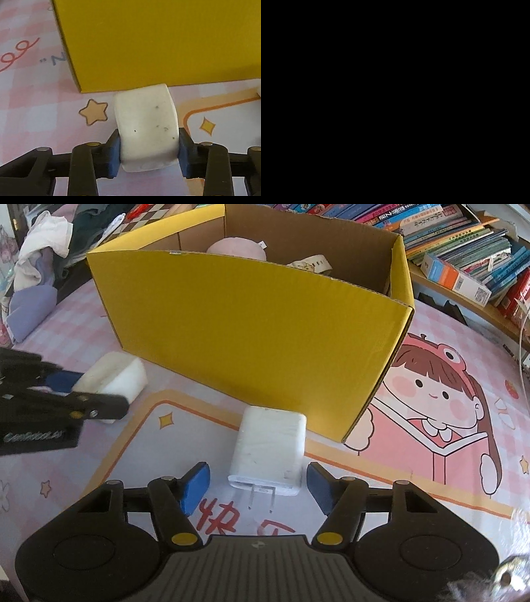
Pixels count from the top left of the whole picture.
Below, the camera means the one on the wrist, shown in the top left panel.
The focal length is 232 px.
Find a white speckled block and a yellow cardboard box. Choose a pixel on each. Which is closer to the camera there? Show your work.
White speckled block: pixel (147, 126), depth ≈ 13.3 cm
Yellow cardboard box: pixel (191, 25), depth ≈ 15.7 cm
Compare the depths: 13.3 < 15.7
Closer to the camera: white speckled block
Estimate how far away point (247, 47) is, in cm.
18.2
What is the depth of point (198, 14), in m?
0.149
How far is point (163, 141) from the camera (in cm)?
12.6
